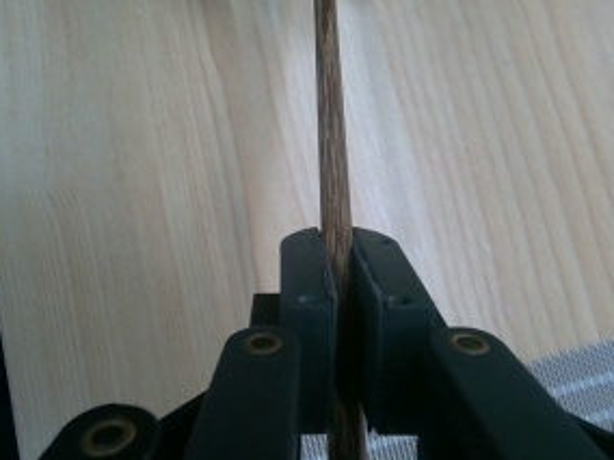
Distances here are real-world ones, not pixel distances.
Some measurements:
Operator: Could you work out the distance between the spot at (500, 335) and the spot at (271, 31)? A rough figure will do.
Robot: about 14 cm
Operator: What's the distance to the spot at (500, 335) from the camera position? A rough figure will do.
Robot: about 17 cm
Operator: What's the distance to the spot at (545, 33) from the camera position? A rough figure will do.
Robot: about 20 cm
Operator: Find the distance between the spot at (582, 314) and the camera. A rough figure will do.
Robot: about 18 cm
